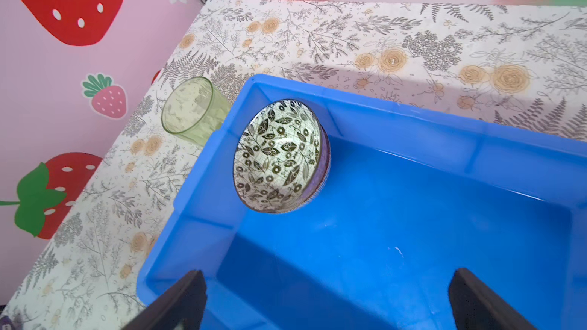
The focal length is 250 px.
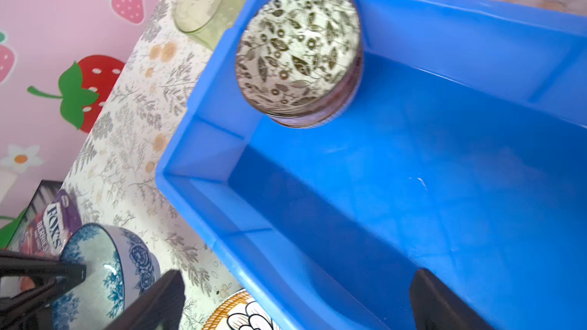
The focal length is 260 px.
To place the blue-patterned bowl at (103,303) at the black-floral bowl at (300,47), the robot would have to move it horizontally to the right in the image.
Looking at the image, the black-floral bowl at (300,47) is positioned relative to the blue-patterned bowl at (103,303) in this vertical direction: up.
